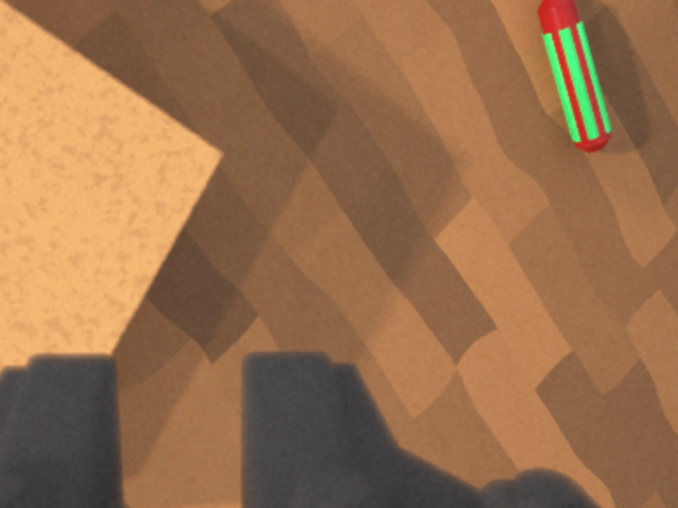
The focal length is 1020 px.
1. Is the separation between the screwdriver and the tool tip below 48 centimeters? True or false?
true
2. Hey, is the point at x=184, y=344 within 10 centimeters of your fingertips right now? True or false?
false
